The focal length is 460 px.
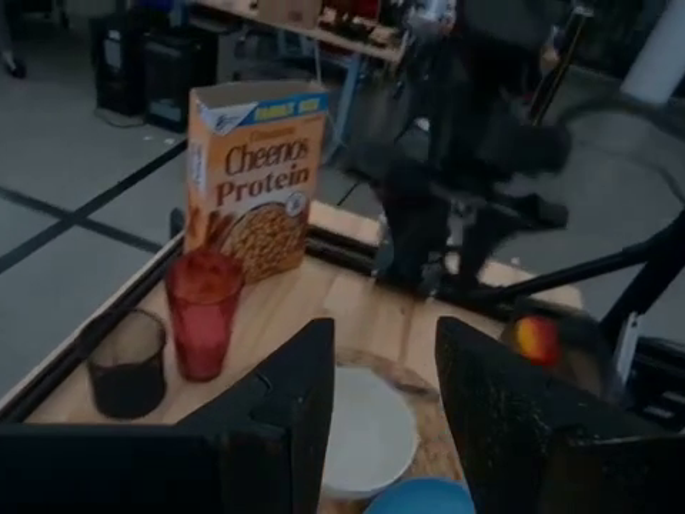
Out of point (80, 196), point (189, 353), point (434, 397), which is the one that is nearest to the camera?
point (189, 353)

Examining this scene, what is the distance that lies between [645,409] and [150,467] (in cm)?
100.4

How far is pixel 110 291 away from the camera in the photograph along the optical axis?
1.841m

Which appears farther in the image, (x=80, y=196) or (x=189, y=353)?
(x=80, y=196)

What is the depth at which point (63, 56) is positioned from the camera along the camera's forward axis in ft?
11.705

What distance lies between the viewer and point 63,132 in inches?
107.48

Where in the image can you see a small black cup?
(126, 363)

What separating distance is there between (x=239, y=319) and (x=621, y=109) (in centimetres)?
596.0

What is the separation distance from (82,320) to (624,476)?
194.0 centimetres

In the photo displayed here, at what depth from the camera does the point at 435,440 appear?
1.942 ft

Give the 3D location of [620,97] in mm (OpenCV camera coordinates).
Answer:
(3297, -1889, 5390)

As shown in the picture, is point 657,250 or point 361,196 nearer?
point 657,250

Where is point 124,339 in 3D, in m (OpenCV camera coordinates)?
(-0.269, 0.101, 0.573)

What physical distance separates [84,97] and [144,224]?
1.517 metres

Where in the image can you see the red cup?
(201, 309)

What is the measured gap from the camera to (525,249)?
8.760ft

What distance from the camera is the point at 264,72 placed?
13.040ft

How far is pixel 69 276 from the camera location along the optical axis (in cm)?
185.7

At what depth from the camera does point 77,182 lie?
2.383m
